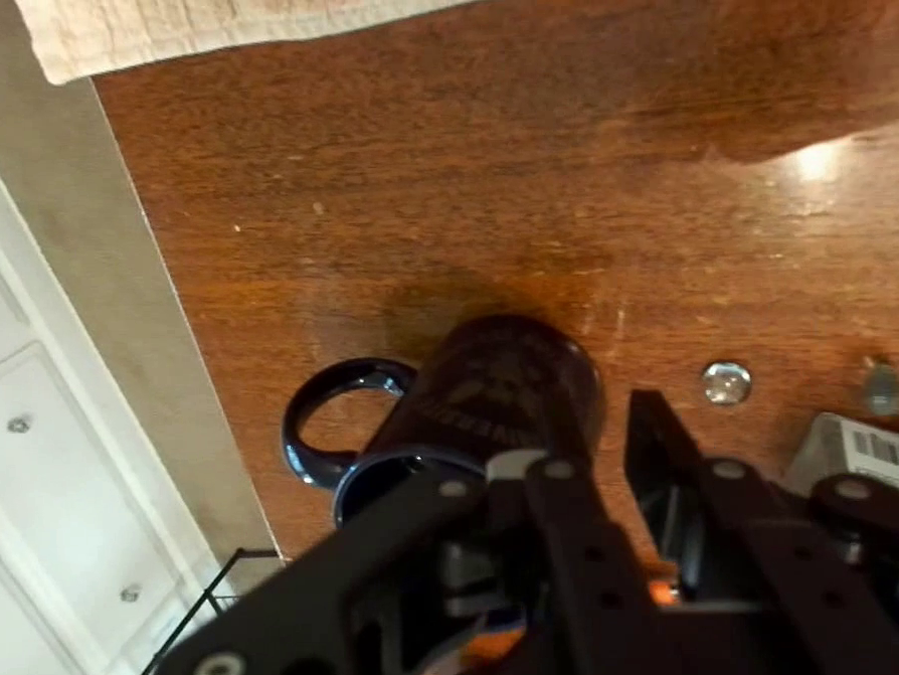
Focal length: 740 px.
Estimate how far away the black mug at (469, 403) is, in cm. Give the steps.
True span ≈ 12.5 cm
Edges: (285, 457), (594, 368)
Apparent span = √((594 - 285)² + (457 - 368)²) = 322 px
Depth = focal length × true span / apparent span = 740 × 12.5 / 322 = 28.7 cm
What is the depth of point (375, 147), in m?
0.29
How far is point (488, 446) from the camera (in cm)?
23.1
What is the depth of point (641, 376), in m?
0.30
